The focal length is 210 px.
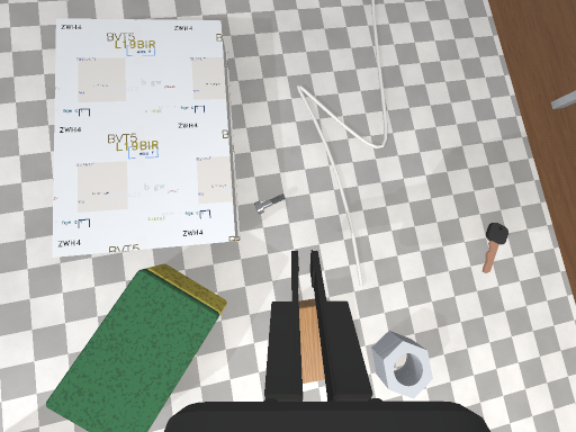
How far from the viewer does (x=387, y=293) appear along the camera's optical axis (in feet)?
0.648

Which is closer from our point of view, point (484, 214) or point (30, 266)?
point (30, 266)

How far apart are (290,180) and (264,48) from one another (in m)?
0.135

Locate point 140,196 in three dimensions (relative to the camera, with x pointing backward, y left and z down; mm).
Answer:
(-159, 110, -15)

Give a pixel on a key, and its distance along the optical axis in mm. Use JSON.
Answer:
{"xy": [494, 243], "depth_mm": 210}

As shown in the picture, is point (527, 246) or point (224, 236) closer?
point (224, 236)

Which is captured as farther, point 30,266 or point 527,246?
point 527,246

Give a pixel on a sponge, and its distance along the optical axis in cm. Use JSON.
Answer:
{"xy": [137, 352], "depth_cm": 14.1}

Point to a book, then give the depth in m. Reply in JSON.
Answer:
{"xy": [142, 136], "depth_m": 0.163}

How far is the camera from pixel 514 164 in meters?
0.224

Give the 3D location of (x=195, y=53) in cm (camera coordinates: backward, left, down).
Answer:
(-17.4, 7.6, -13.2)

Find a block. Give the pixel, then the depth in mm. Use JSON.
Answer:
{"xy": [309, 342], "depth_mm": 168}

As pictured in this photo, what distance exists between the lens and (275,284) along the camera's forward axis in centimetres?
18.9

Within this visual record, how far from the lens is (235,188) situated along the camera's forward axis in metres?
0.193

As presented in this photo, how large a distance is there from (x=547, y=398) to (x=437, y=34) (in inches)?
14.93

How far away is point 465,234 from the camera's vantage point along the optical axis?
0.211 metres

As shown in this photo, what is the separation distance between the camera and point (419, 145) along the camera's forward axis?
8.51 inches

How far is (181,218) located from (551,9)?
7.605 ft

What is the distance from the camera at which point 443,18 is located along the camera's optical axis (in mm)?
235

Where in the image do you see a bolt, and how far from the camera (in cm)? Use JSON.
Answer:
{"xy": [268, 203], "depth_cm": 18.7}

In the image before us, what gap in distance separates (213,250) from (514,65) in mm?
1882

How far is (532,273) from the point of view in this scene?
0.213m

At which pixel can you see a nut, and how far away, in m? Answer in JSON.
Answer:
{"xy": [410, 371], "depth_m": 0.183}
